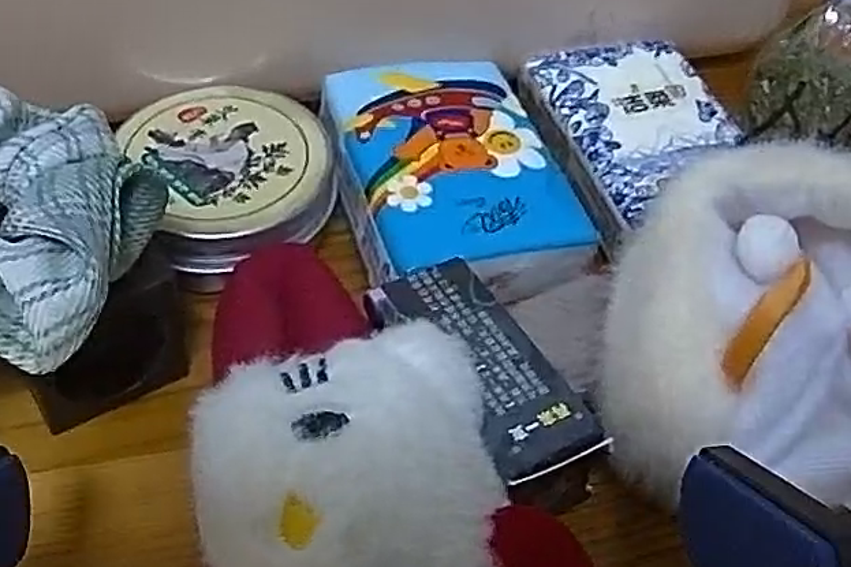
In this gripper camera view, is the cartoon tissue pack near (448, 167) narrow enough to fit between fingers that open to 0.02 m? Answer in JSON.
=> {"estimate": false}
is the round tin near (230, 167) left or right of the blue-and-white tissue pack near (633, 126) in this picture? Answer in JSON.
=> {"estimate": "left"}
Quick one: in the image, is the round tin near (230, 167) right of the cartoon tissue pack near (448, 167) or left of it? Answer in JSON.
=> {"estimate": "left"}
